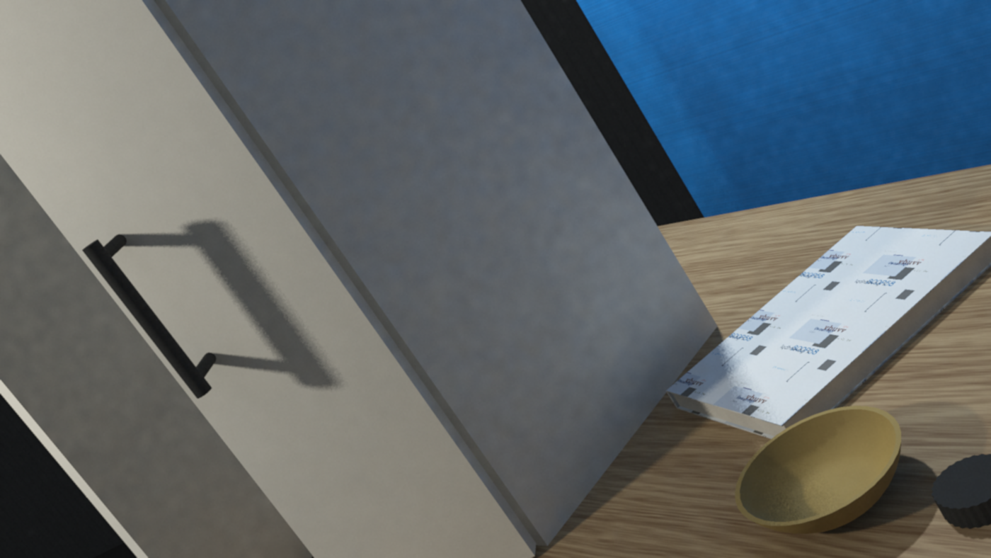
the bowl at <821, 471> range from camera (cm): 68.6
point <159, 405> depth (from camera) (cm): 92.3
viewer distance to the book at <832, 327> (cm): 79.4
